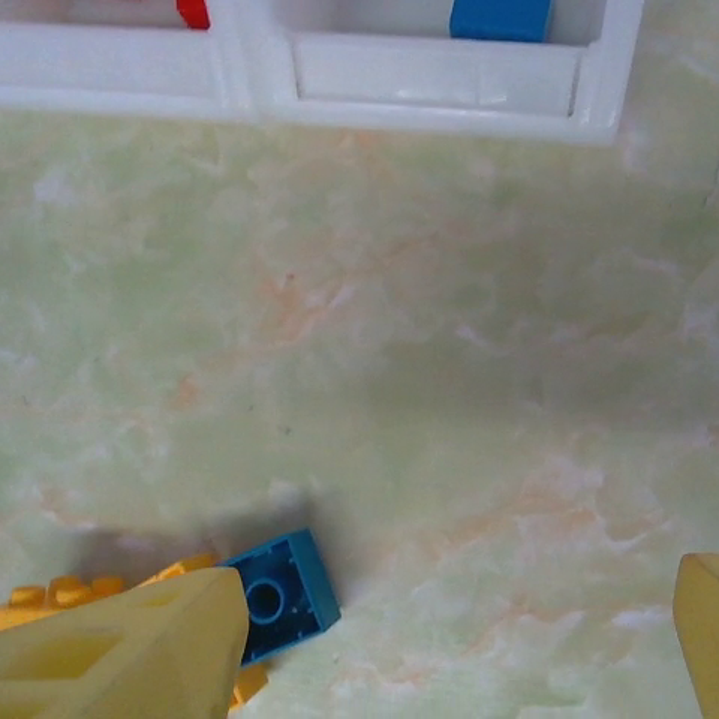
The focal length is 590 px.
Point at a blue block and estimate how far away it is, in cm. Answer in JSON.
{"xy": [291, 599], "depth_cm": 18.3}
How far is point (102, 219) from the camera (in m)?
0.234
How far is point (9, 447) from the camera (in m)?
0.222
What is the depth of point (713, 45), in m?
0.219
